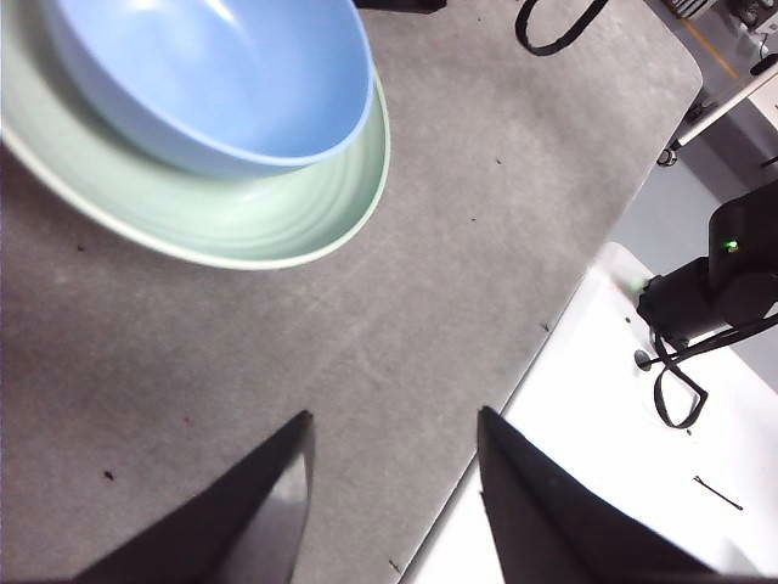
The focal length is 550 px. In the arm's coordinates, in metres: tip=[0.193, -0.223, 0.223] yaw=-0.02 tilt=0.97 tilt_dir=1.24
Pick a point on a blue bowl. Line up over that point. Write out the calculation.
Blue bowl: at (220, 72)
Going straight down, the gripper lands at: (239, 540)
Offset right in the image: about -0.058 m
Offset up in the image: about 0.230 m
Image right, in the arm's axes = (cos(yaw), sin(yaw)) = (cos(-0.02), sin(-0.02)) = (1.000, -0.020)
Image up, in the arm's axes = (-sin(yaw), cos(yaw)) = (0.020, 1.000)
Move = offset right * image right + offset up * image up = -0.058 * (1.000, -0.020) + 0.230 * (0.020, 1.000) = (-0.053, 0.231) m
New position = tip + move = (0.193, -0.223) + (-0.053, 0.231) = (0.140, 0.008) m
Distance to move = sqrt((-0.053)^2 + 0.231^2) = 0.237 m
Lined up before the move (within 0.02 m)? 0.237 >= 0.02, so no
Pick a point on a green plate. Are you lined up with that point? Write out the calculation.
Green plate: at (242, 220)
Going straight down, the gripper lands at: (239, 540)
Offset right in the image: about -0.029 m
Offset up in the image: about 0.165 m
Image right, in the arm's axes = (cos(yaw), sin(yaw)) = (cos(-0.02), sin(-0.02)) = (1.000, -0.020)
Image up, in the arm's axes = (-sin(yaw), cos(yaw)) = (0.020, 1.000)
Move = offset right * image right + offset up * image up = -0.029 * (1.000, -0.020) + 0.165 * (0.020, 1.000) = (-0.026, 0.166) m
New position = tip + move = (0.193, -0.223) + (-0.026, 0.166) = (0.167, -0.057) m
Distance to move = sqrt((-0.026)^2 + 0.166^2) = 0.168 m
Lined up (within 0.02 m)? 0.168 >= 0.02, so no
